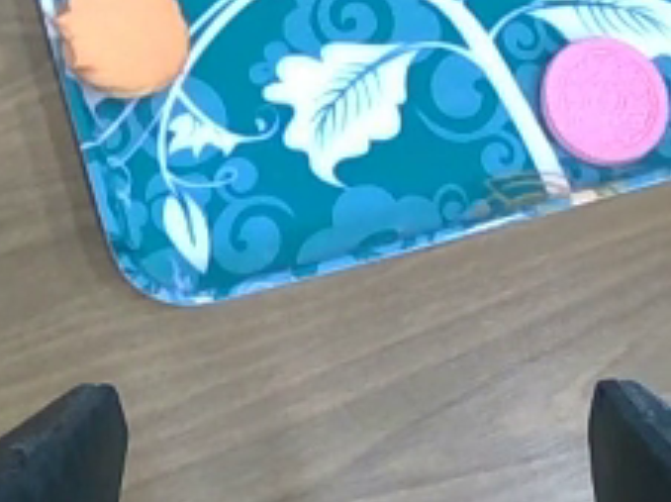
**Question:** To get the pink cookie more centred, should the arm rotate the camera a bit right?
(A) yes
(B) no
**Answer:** A

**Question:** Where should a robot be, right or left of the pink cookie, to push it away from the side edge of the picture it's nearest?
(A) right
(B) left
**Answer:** A

